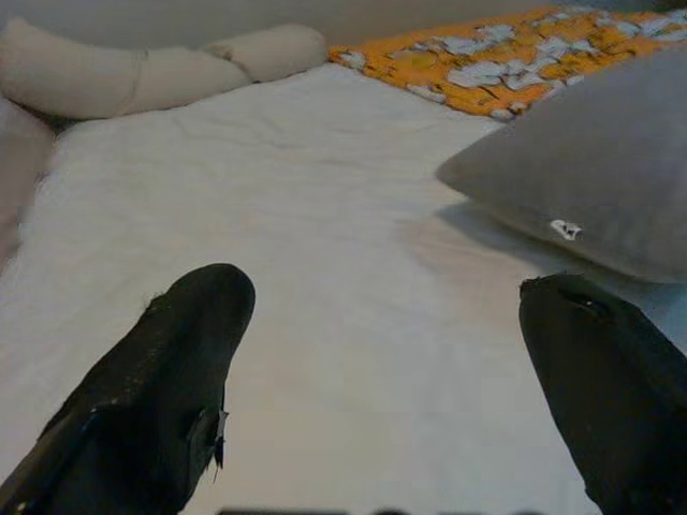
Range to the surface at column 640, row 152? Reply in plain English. The surface at column 640, row 152 is at a depth of 13.0 inches.
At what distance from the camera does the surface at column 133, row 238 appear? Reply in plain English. The surface at column 133, row 238 lies at roughly 21.1 inches from the camera.
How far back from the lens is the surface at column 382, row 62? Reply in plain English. The distance between the lens and the surface at column 382, row 62 is 41.2 inches.
